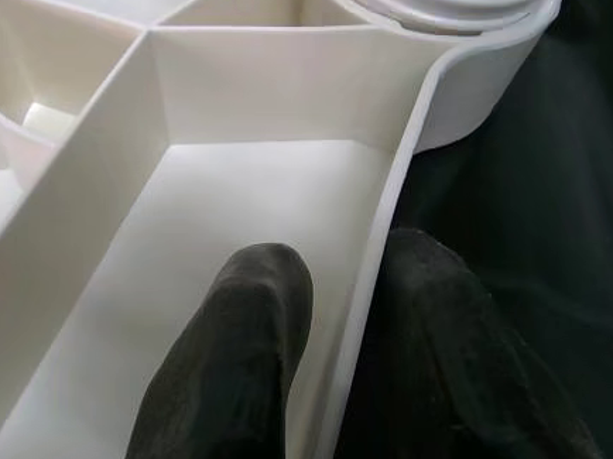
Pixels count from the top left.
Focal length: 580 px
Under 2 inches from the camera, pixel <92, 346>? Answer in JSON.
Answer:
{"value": false}
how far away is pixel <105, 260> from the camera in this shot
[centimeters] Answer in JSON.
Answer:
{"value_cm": 14.0}
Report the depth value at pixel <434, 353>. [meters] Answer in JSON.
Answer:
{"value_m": 0.066}
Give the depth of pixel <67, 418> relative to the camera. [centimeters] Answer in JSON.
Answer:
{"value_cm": 11.9}
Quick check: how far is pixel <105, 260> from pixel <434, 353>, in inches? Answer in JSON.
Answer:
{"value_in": 3.8}
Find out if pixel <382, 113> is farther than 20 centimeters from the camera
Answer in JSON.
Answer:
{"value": false}
